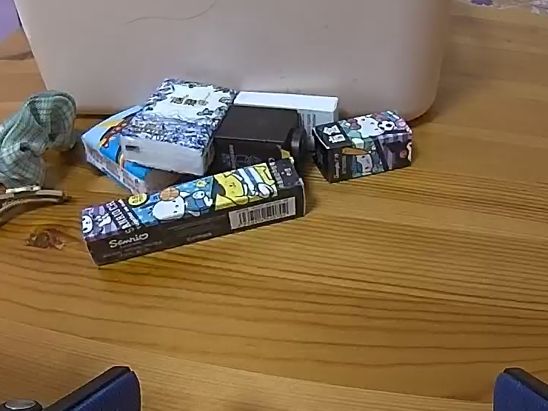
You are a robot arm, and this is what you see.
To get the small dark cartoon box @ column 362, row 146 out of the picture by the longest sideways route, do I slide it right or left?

left

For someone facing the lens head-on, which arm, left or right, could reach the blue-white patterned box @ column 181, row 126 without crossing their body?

right

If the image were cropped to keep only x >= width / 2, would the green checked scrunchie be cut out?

yes

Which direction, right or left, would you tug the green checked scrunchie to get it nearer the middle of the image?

right

